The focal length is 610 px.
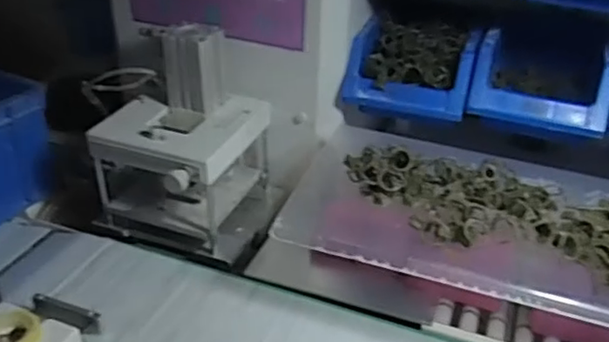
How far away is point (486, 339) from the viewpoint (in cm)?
50.6

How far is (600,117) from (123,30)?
19.31 inches

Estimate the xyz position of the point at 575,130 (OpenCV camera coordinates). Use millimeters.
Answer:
(248, -38, 543)

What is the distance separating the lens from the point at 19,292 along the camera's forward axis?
0.529 m

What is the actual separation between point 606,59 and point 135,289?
0.477m

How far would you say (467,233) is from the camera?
45.4cm

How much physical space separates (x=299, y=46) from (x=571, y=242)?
30.9 centimetres

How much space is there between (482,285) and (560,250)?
0.066 m

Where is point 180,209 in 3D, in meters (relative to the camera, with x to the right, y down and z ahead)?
(-0.119, 0.037, 0.599)

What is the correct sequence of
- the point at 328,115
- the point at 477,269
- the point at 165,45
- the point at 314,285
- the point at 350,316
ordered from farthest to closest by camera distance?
the point at 314,285
the point at 328,115
the point at 165,45
the point at 350,316
the point at 477,269

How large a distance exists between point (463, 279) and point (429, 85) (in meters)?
0.226

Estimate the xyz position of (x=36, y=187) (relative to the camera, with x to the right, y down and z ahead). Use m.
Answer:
(-0.282, 0.017, 0.658)

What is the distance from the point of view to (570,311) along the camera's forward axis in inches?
16.32

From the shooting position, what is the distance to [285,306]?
525 millimetres

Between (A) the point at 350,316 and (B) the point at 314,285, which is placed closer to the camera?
(A) the point at 350,316

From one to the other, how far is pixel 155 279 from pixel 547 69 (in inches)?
17.78

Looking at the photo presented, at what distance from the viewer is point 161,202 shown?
1.998 feet

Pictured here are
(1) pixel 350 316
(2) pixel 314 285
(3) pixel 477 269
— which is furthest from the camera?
(2) pixel 314 285

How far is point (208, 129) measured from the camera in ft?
1.898

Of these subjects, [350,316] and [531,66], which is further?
[531,66]

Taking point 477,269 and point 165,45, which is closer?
point 477,269

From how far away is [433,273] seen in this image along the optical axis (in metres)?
0.443

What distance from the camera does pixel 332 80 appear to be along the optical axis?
618 millimetres
